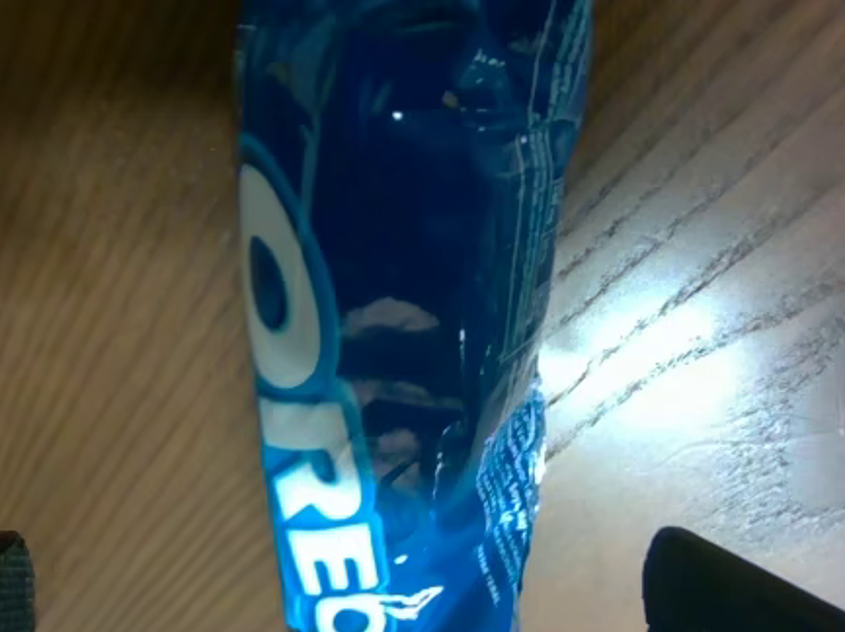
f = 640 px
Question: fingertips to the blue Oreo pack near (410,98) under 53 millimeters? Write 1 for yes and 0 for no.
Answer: 0

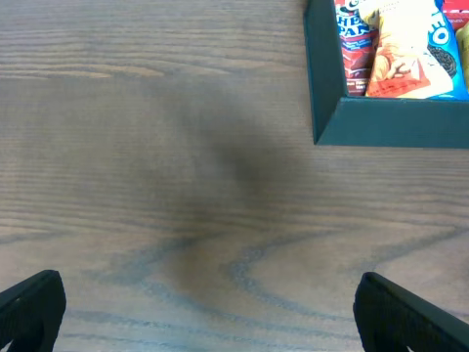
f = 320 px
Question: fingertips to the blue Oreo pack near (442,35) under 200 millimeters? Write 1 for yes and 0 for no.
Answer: 0

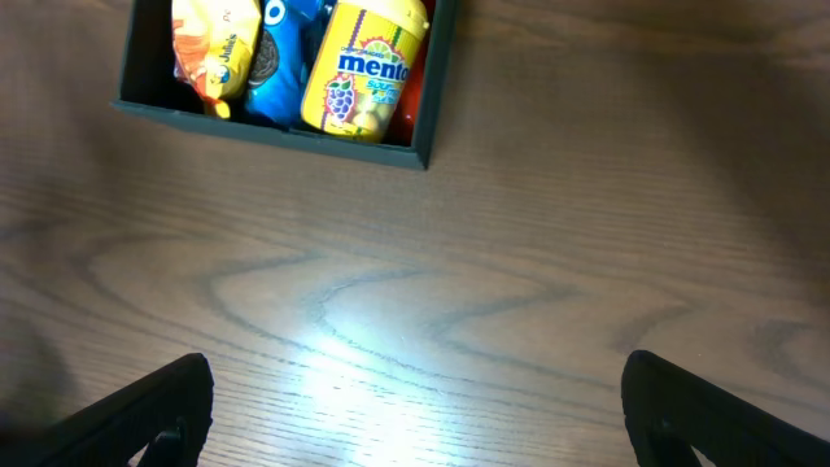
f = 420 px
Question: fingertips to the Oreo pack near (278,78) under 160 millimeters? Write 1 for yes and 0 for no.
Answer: 0

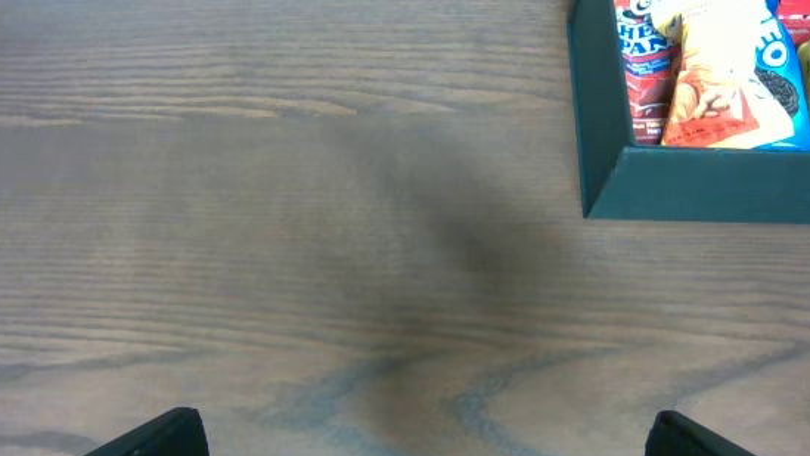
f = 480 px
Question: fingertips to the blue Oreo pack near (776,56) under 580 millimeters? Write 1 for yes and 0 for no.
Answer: 1

